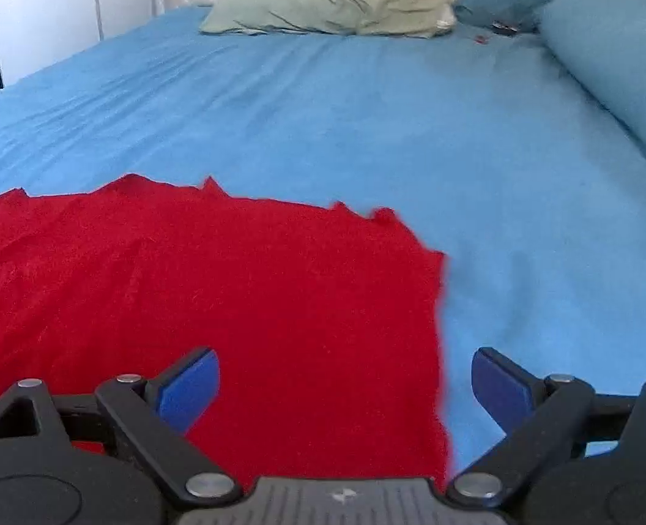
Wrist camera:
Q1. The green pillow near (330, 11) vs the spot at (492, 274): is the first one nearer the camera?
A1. no

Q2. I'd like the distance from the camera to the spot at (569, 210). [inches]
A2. roughly 13.4 inches

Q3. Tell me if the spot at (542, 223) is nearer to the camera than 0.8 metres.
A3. yes

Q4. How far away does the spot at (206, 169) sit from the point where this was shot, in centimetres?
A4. roughly 40.1 centimetres

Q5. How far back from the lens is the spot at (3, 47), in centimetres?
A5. roughly 84.5 centimetres

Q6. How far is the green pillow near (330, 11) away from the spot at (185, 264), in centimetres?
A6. roughly 92.9 centimetres

